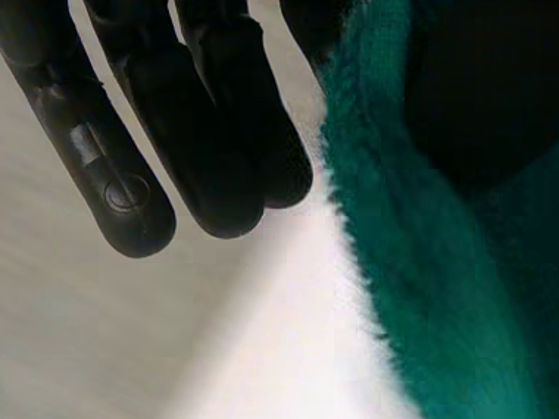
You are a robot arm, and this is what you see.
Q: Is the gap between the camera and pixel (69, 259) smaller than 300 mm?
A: Nope
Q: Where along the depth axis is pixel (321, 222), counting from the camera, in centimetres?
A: 60.1
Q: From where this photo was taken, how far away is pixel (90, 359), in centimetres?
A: 55.0
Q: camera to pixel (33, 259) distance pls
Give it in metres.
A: 0.530
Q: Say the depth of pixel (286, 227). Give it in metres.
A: 0.596
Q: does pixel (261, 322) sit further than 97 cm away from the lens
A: Nope
